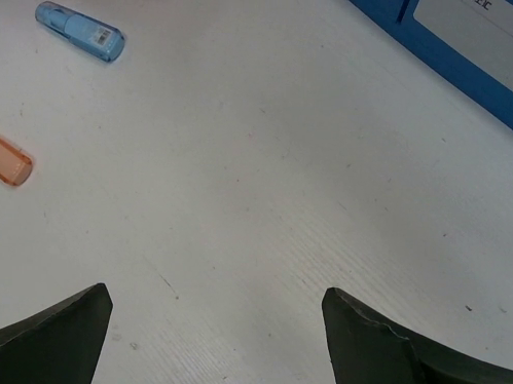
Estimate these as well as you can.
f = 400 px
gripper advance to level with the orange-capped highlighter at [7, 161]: 6.9 inches.
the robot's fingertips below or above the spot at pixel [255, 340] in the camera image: Above.
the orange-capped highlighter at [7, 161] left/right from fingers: 6.9 inches left.
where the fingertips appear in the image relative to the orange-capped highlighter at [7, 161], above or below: Below.
